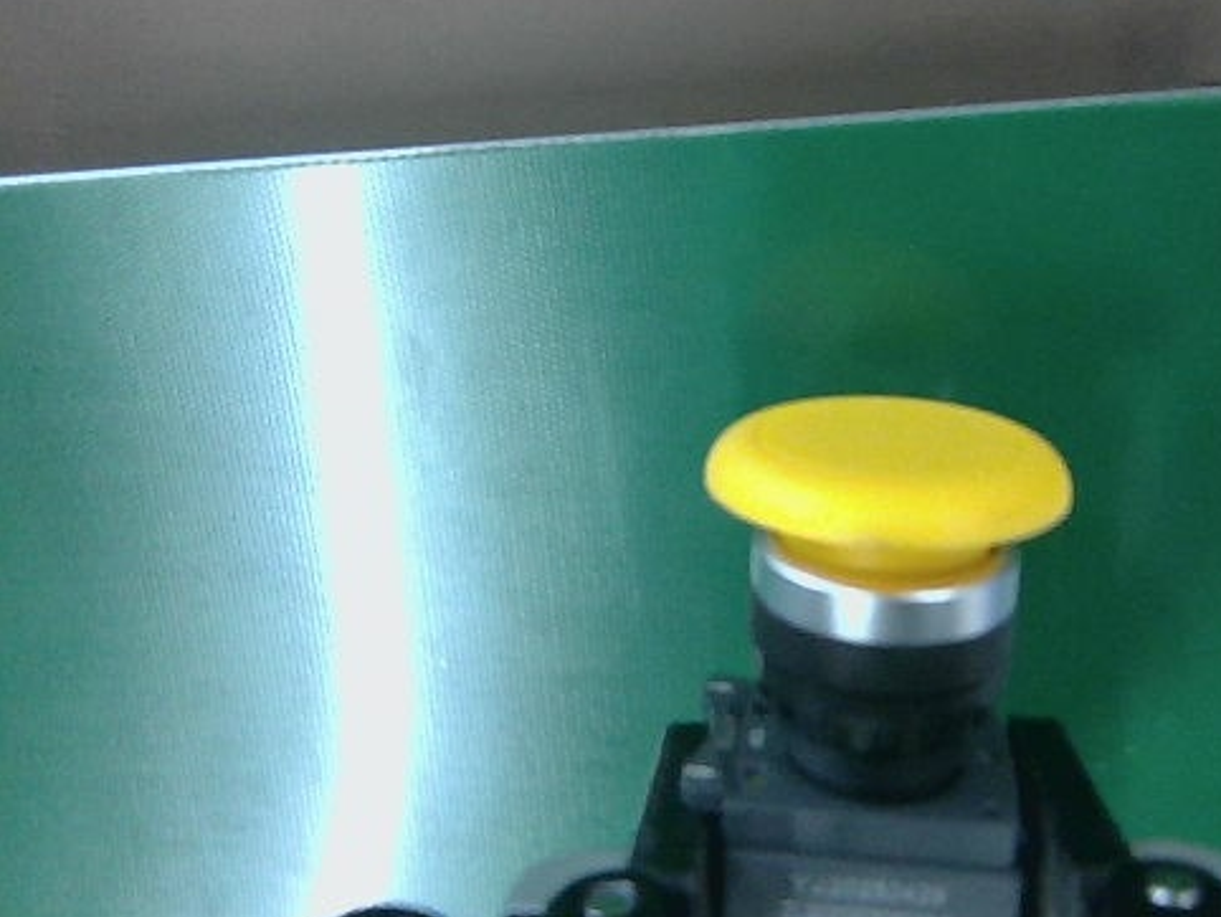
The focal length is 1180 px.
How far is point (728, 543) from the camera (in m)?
0.161
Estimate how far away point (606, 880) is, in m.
0.118
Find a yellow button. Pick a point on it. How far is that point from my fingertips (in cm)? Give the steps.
Where the fingertips would meet: at (859, 794), depth ≈ 16.0 cm
Yellow button: at (882, 490), depth ≈ 12.8 cm
Forward = object depth - fingertip depth = 12.8 - 16.0 = -3.2 cm
Right of the fingertips ≈ 0.0 cm
Down from the fingertips ≈ -4.5 cm
Total distance = √(forward² + right² + down²) = √((-3.2)² + 0.0² + (-4.5)²) = 5.5 cm
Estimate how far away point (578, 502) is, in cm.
16.0
